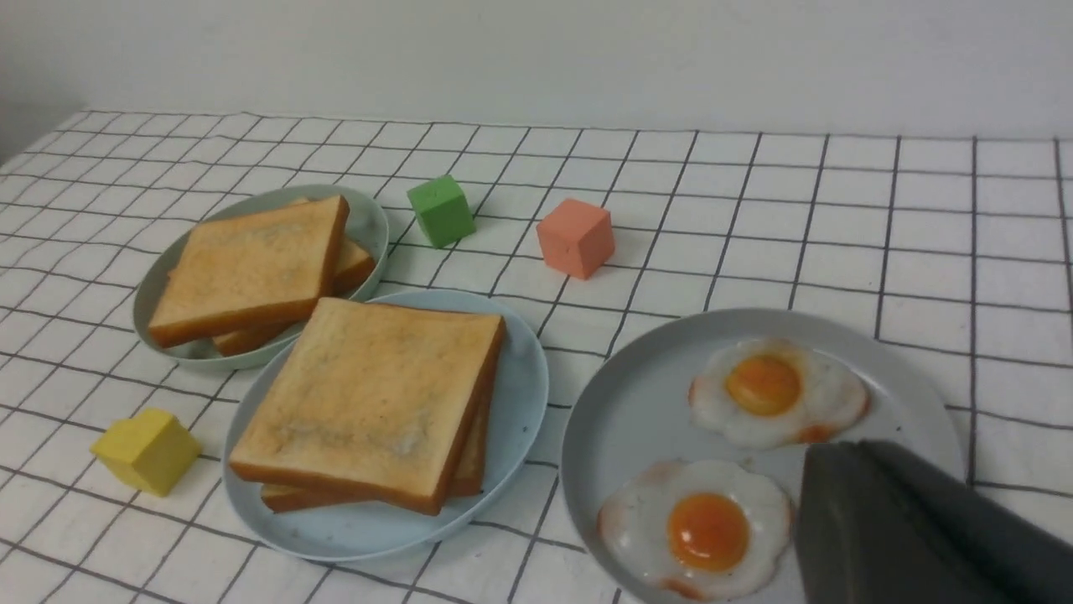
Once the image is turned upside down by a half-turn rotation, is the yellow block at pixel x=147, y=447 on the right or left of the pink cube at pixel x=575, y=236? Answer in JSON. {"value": "right"}
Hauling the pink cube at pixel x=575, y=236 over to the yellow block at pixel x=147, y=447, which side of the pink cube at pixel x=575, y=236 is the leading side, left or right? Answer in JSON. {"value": "left"}
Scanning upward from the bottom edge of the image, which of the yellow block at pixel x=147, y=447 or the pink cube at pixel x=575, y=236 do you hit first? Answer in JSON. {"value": "the yellow block"}
